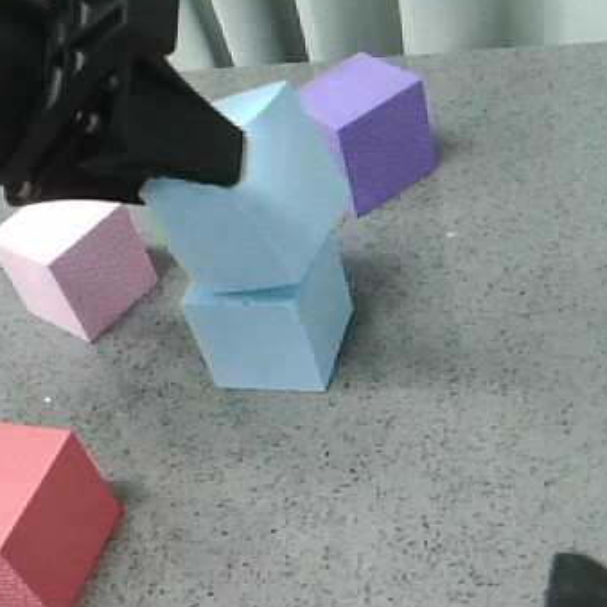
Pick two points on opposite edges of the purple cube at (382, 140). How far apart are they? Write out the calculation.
Physical span: about 8.1 cm
Edges: (347, 60), (403, 187)
Span in pixels = sqrt((403 - 347)^2 + (187 - 60)^2) = 139 px
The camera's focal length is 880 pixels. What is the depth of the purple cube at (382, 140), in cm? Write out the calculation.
Distance = focal length * physical span / span in pixels = 880 * 8.1 / 139 = 51.3 cm
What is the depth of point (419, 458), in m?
0.39
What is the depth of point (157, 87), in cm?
31.0
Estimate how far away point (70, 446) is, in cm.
37.8
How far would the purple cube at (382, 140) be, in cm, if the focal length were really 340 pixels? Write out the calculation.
Distance = focal length * physical span / span in pixels = 340 * 8.1 / 139 = 19.8 cm
